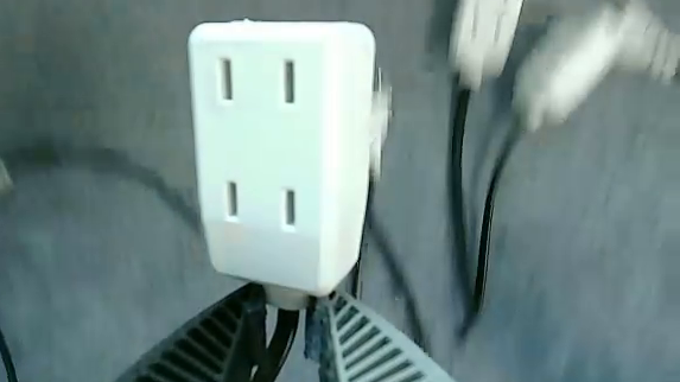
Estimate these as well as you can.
From this photo, how wide is the white plug seen at (283, 94)?
[A] 0.037 m
[B] 0.081 m
[C] 0.375 m
[D] 0.174 m
Answer: [A]
Tell me the actual length of the white plug seen at (283, 94).
[A] 0.104 m
[B] 0.062 m
[C] 0.037 m
Answer: [B]
